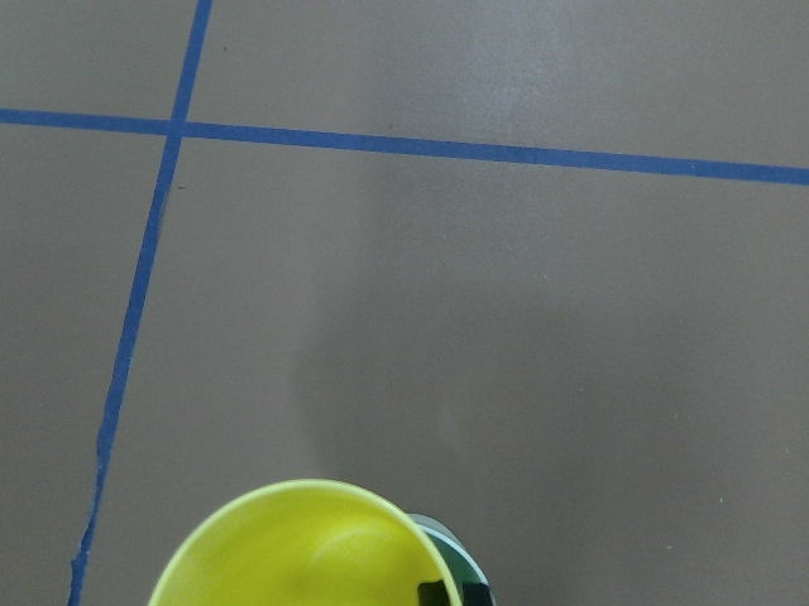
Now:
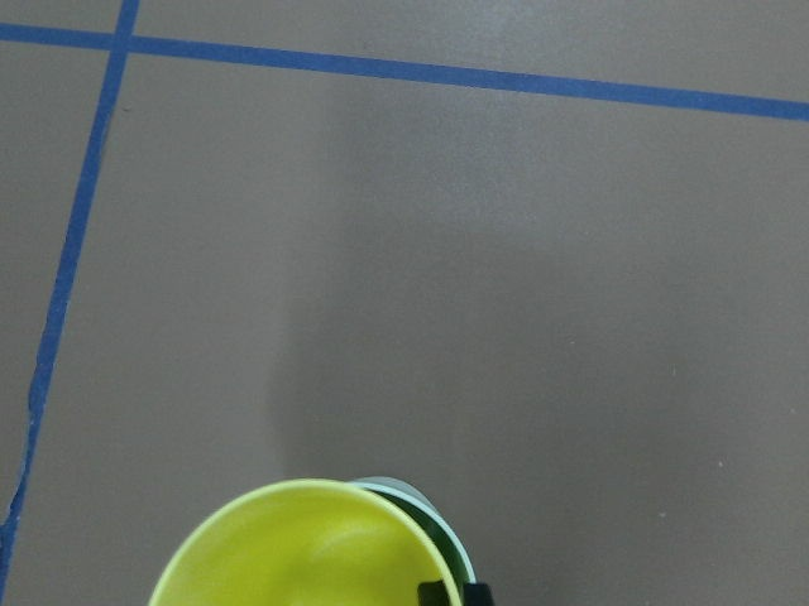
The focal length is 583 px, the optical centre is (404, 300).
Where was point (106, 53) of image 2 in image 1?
[163, 138]
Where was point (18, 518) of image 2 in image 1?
[88, 553]
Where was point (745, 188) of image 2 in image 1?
[736, 247]
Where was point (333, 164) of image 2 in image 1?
[363, 232]
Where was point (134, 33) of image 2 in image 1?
[187, 119]
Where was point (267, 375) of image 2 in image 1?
[307, 422]
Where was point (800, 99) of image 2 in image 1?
[785, 164]
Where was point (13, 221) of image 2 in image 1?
[83, 287]
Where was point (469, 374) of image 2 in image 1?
[489, 419]
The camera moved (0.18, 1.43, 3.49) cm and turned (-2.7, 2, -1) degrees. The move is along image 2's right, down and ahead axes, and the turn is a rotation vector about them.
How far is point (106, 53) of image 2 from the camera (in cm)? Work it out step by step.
Match in image 1: (163, 138)
Lens distortion: small
Without the rotation = (163, 138) rotated by (2.7, -2, 1) degrees = (138, 101)
Parallax in y = 101 - 53 = 48 px
Pixels from centre = 101 - 300 = -199 px
Depth = (focal length * move down - pixels from centre * move ahead) / parallax = (583 * 1.43 - (-199) * 3.49) / 48 = (833.69 - (-694.51)) / 48 = 1528.2 / 48 = 31.8 cm
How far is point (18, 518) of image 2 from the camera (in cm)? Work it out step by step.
Match in image 1: (88, 553)
Lens distortion: small
Without the rotation = (88, 553) rotated by (2.7, -2, 1) degrees = (63, 520)
Parallax in x = 63 - 18 = 45 px
Pixels from centre = 63 - 404 = -341 px
Depth = (focal length * move right - pixels from centre * move ahead) / parallax = (583 * 0.18 - (-341) * 3.49) / 45 = (104.94 - (-1190.09)) / 45 = 1295.03 / 45 = 28.8 cm
